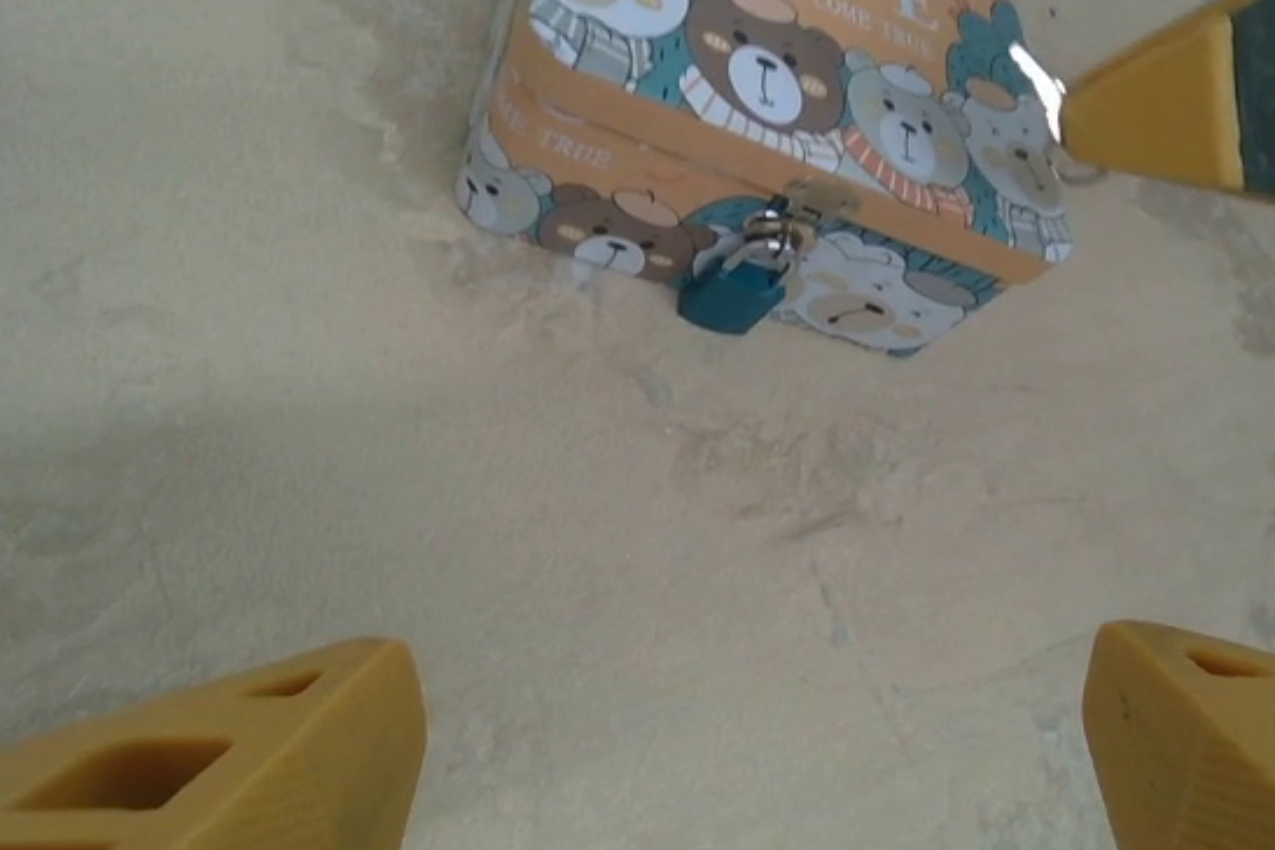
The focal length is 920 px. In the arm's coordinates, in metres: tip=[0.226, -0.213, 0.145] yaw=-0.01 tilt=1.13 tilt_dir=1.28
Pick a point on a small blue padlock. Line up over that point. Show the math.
Small blue padlock: at (734, 295)
Going straight down, the gripper lands at: (432, 820)
Gap right in the image ~ 0.056 m
Gap up in the image ~ 0.141 m
Image right, in the arm's axes = (cos(yaw), sin(yaw)) = (cos(-0.01), sin(-0.01)) = (1.000, -0.010)
Image up, in the arm's axes = (-sin(yaw), cos(yaw)) = (0.010, 1.000)
Move = gap right * image right + gap up * image up = 0.056 * (1.000, -0.010) + 0.141 * (0.010, 1.000) = (0.057, 0.140) m
New position = tip + move = (0.226, -0.213) + (0.057, 0.140) = (0.283, -0.073) m
Length of the move = sqrt(0.057**2 + 0.140**2) = 0.151 m
Lined up already (within 0.02 m)? 0.151 >= 0.02, so no
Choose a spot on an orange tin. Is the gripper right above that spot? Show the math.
Orange tin: at (725, 33)
Going straight down, the gripper lands at: (432, 820)
Gap right in the image ~ 0.022 m
Gap up in the image ~ 0.179 m
Image right, in the arm's axes = (cos(yaw), sin(yaw)) = (cos(-0.01), sin(-0.01)) = (1.000, -0.010)
Image up, in the arm's axes = (-sin(yaw), cos(yaw)) = (0.010, 1.000)
Move = gap right * image right + gap up * image up = 0.022 * (1.000, -0.010) + 0.179 * (0.010, 1.000) = (0.024, 0.179) m
New position = tip + move = (0.226, -0.213) + (0.024, 0.179) = (0.250, -0.034) m
Length of the move = sqrt(0.024**2 + 0.179**2) = 0.181 m
Lined up (within 0.02 m)? 0.181 >= 0.02, so no
